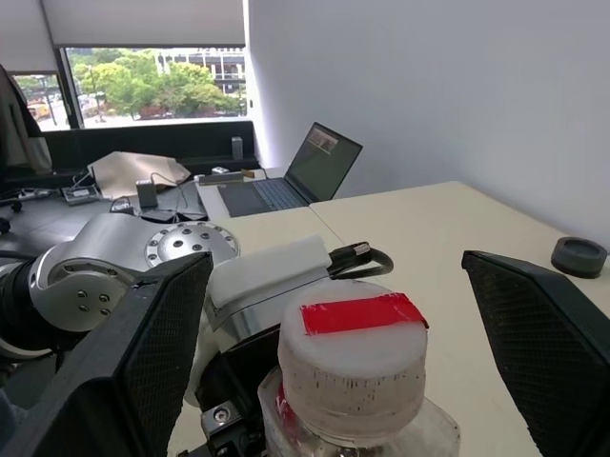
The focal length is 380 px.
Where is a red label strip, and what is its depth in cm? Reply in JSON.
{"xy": [386, 309], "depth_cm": 8.8}
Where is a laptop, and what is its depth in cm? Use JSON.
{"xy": [278, 190], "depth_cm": 98.5}
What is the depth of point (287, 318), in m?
0.088
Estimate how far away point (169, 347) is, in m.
0.074
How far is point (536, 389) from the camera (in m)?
0.076
